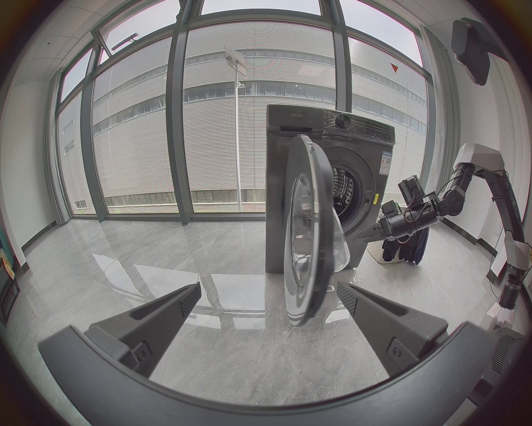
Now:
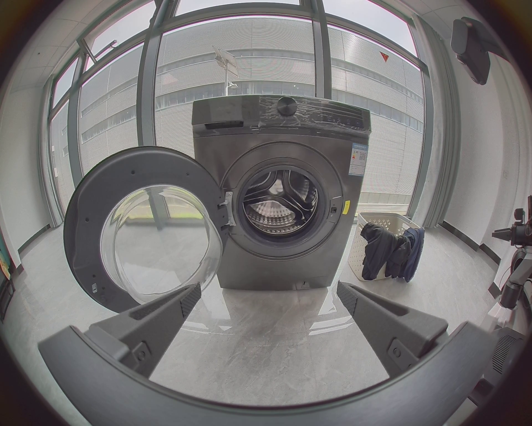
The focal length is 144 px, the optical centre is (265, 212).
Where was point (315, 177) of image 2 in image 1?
[357, 175]
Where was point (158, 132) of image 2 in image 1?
[186, 128]
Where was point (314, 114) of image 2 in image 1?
[360, 128]
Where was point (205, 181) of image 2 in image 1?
[287, 172]
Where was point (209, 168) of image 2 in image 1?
[279, 163]
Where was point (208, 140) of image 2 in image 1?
[280, 139]
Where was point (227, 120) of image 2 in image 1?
[300, 126]
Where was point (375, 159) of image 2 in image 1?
hidden
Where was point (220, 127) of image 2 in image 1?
[292, 130]
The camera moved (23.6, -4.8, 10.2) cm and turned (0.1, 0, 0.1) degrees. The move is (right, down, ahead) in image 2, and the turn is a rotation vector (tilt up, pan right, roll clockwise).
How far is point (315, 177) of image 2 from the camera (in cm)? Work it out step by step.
Match in image 1: (357, 175)
Lens distortion: too large to triangulate
Depth by eye ≈ 45.8 cm
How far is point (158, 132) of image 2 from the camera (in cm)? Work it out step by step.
Match in image 1: (186, 128)
Lens distortion: too large to triangulate
Depth by eye ≈ 100.7 cm
